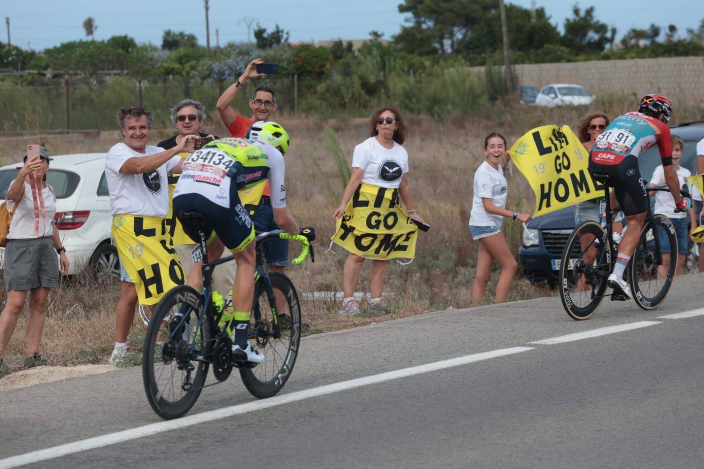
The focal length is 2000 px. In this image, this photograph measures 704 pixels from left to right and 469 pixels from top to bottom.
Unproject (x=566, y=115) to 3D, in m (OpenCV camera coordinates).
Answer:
(6.14, -3.40, 57.09)

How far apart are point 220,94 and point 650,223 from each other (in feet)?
189

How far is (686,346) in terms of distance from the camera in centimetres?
1491

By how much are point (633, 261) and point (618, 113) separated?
1421 inches

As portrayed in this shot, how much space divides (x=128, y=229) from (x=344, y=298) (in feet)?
14.3

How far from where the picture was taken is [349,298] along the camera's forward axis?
61.7ft

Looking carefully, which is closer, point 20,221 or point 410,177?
point 20,221

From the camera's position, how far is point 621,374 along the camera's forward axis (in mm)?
13305

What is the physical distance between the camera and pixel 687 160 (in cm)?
2428

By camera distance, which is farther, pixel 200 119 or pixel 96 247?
pixel 96 247

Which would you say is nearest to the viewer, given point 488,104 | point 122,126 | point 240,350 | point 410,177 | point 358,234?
point 240,350

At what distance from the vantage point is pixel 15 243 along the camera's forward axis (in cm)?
1603

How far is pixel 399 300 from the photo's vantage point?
20.1m

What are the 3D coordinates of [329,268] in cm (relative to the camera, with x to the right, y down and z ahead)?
(-31, 46, 2673)

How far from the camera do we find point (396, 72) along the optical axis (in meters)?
78.4

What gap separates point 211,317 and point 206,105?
63.0 metres

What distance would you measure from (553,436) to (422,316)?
708cm

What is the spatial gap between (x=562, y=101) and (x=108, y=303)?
4486cm

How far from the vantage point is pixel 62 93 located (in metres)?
69.1

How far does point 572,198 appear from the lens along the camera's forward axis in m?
20.1

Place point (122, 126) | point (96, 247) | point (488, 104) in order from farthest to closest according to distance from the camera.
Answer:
1. point (488, 104)
2. point (96, 247)
3. point (122, 126)

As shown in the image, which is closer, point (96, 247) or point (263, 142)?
point (263, 142)

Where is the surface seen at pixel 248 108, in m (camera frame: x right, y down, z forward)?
(-3.60, -4.41, 69.62)
